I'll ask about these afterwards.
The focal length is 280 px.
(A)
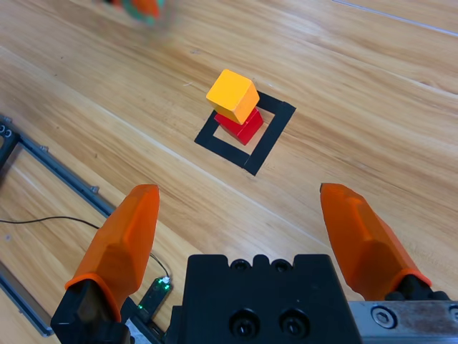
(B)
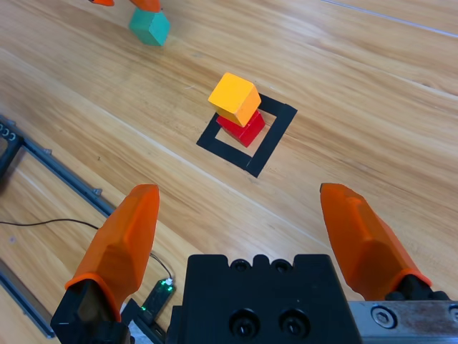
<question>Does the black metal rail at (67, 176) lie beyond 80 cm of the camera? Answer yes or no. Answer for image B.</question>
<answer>no</answer>
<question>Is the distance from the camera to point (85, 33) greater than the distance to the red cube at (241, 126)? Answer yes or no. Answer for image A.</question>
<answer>yes</answer>
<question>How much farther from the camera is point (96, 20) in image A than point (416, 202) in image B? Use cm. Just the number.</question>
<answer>19.4</answer>
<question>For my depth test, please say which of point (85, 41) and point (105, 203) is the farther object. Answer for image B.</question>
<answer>point (85, 41)</answer>
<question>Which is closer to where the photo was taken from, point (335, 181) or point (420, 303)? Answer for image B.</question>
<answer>point (420, 303)</answer>
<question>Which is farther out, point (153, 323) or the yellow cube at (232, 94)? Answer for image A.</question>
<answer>point (153, 323)</answer>
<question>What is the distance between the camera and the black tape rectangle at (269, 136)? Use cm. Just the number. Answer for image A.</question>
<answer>36.2</answer>
